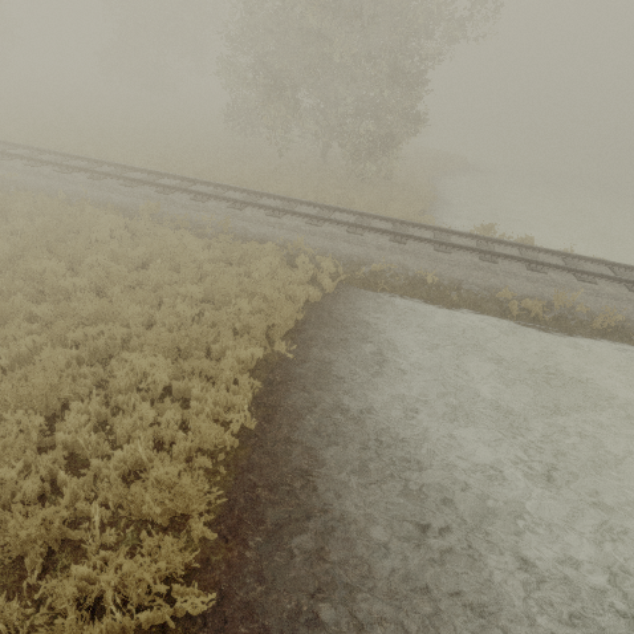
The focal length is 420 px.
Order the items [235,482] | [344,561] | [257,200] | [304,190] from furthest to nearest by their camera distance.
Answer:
[304,190]
[257,200]
[235,482]
[344,561]

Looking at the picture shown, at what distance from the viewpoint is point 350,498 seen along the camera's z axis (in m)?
5.89

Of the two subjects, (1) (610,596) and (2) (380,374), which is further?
(2) (380,374)

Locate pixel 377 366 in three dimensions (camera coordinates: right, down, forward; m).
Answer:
(1.24, 1.07, 8.91)

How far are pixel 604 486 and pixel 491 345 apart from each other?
13.6ft

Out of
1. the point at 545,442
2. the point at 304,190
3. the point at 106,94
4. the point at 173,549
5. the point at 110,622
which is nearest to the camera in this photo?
the point at 110,622

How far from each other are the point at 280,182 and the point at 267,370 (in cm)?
1456

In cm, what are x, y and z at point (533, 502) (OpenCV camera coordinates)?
(331, 285, 649)

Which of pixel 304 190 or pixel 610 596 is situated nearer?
pixel 610 596

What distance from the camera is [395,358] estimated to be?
367 inches

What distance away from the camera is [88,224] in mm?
12116

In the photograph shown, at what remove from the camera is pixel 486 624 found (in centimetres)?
472

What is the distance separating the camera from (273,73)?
2077 cm

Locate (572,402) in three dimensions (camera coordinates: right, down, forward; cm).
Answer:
(535, 183, 911)

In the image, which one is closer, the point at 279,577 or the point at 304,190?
the point at 279,577

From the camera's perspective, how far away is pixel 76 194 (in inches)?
565

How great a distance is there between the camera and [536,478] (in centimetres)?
695

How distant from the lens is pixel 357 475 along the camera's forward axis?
6.27m

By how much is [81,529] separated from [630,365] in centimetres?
1251

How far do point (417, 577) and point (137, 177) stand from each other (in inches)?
655

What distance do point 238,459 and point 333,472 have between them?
144 centimetres

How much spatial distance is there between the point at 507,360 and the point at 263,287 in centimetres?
601
